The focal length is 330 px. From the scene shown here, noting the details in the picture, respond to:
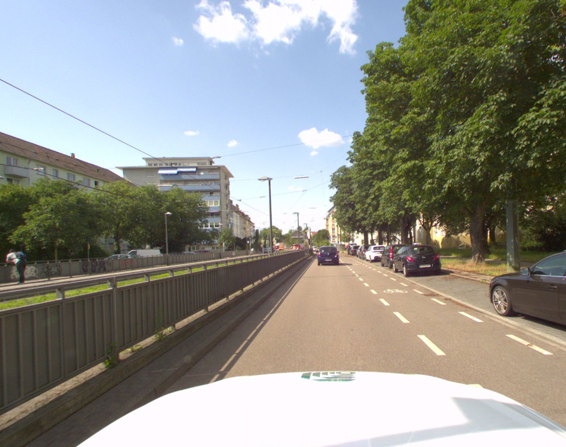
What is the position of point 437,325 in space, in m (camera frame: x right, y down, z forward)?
(2.92, 1.90, 5.87)

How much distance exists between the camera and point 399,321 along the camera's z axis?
637cm

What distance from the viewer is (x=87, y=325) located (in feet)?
11.5

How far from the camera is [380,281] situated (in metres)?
13.9

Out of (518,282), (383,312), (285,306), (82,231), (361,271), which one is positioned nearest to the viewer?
(518,282)

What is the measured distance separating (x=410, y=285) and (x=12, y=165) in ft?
170

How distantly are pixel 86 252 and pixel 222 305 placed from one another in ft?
122

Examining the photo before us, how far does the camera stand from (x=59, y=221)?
95.7ft

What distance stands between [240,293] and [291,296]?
1.65 meters

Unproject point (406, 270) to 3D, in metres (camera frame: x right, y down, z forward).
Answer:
(5.79, 2.17, 14.82)

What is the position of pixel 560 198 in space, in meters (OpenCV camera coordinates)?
(18.65, -1.69, 20.37)

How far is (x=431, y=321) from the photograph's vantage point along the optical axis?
616 cm

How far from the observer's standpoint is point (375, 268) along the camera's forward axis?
2130 centimetres

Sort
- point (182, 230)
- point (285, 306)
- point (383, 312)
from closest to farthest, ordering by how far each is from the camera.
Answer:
point (383, 312)
point (285, 306)
point (182, 230)

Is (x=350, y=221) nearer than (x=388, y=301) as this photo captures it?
No

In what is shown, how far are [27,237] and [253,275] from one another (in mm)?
26086

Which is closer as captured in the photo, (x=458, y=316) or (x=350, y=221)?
(x=458, y=316)

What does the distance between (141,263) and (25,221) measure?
550 inches

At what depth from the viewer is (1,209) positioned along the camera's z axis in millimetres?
31528

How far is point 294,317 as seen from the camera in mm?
7003

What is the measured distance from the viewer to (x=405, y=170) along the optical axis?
16596 mm

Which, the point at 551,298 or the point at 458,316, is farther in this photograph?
the point at 458,316

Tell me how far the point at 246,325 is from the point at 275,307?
1963mm
